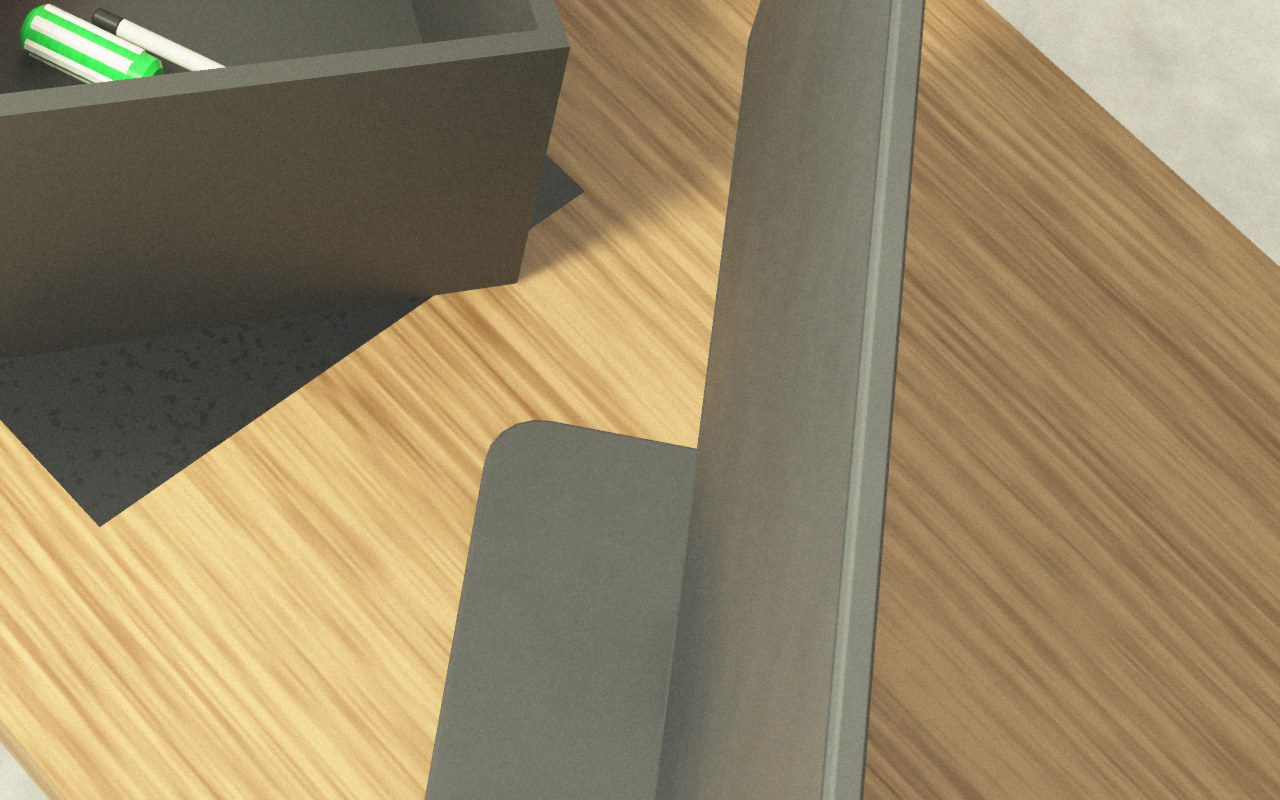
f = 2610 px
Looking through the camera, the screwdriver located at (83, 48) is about 117.8 cm away.
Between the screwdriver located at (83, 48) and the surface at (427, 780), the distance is 37.6 cm.
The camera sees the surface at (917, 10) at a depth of 73.2 cm.
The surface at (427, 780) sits 105.0 cm from the camera.
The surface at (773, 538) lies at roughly 77.3 cm from the camera.
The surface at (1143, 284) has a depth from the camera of 124.3 cm.
